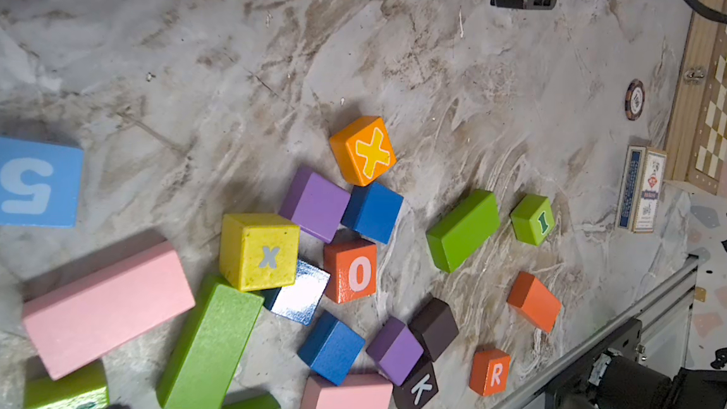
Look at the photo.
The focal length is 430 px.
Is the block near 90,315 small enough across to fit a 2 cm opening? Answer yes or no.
no
